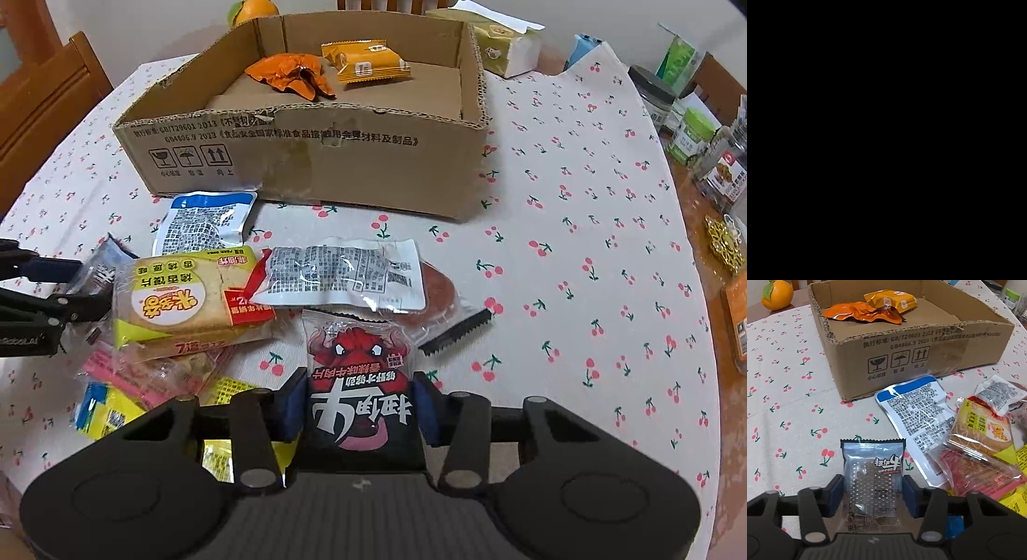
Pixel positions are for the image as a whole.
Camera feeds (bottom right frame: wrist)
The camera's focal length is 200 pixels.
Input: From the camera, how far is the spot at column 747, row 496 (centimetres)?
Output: That's 13.9 centimetres.
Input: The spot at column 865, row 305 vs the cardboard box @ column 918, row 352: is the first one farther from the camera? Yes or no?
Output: Yes.
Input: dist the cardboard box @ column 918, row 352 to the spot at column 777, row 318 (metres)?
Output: I get 0.331 metres.
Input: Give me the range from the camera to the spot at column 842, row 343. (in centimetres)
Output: About 14.5 centimetres.
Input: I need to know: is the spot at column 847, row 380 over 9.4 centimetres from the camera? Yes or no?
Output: Yes.
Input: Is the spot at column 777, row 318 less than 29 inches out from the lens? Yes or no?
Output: Yes.
